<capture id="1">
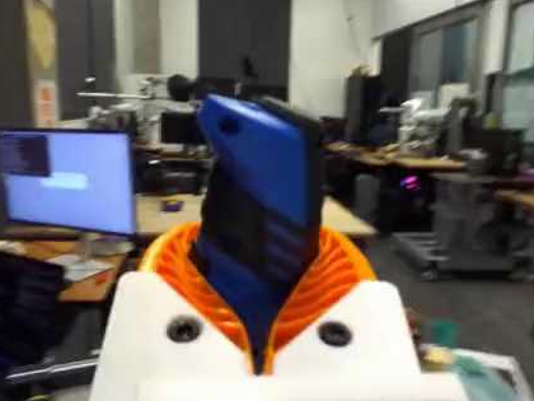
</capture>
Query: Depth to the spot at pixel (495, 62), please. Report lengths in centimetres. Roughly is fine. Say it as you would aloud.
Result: five hundred fifty-eight centimetres
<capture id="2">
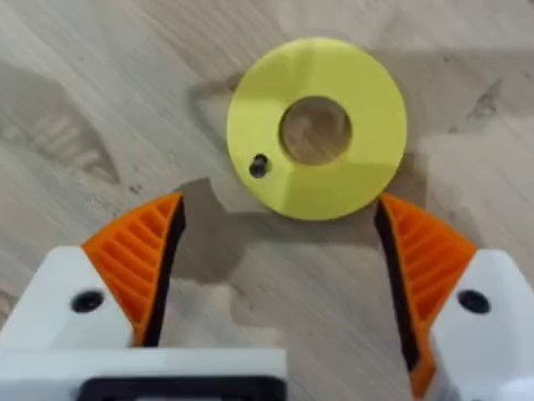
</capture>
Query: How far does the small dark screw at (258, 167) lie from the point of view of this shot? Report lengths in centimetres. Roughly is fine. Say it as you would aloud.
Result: twenty-two centimetres
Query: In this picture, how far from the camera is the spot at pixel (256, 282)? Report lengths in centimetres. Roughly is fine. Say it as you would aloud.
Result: twenty-five centimetres
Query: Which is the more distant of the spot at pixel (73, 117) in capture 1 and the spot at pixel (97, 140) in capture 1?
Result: the spot at pixel (73, 117) in capture 1
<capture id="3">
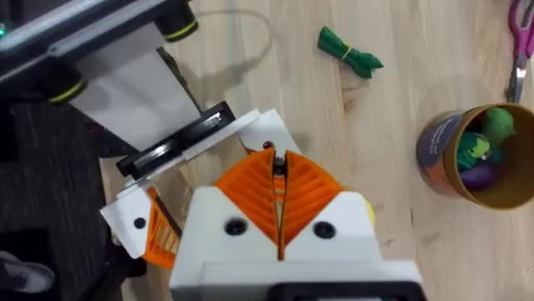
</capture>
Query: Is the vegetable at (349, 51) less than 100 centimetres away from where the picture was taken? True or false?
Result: true
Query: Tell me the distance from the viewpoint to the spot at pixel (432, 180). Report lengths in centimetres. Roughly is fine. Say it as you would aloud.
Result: forty-six centimetres
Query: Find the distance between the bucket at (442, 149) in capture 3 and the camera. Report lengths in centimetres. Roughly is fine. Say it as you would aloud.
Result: forty-one centimetres
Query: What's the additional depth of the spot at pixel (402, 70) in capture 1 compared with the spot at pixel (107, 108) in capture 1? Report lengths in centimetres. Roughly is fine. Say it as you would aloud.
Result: one hundred fifty-three centimetres
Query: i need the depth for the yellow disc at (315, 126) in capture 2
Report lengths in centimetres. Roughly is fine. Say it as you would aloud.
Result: twenty-two centimetres
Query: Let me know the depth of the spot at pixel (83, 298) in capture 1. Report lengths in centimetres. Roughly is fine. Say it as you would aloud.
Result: one hundred twenty-eight centimetres
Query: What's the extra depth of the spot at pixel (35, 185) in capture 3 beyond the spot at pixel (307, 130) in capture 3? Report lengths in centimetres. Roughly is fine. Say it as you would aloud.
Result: seventy-eight centimetres
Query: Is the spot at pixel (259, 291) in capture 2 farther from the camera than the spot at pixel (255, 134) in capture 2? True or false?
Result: true
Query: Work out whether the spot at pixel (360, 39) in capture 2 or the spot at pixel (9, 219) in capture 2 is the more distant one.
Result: the spot at pixel (9, 219) in capture 2
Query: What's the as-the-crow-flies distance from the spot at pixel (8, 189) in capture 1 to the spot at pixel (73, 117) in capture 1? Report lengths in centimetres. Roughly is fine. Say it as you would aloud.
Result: three hundred seventy-two centimetres
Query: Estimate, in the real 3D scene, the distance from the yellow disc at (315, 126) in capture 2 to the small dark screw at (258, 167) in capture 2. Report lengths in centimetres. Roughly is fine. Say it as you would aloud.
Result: four centimetres
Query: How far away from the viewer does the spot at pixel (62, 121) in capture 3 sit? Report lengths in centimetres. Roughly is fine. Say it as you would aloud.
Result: one hundred twenty-three centimetres
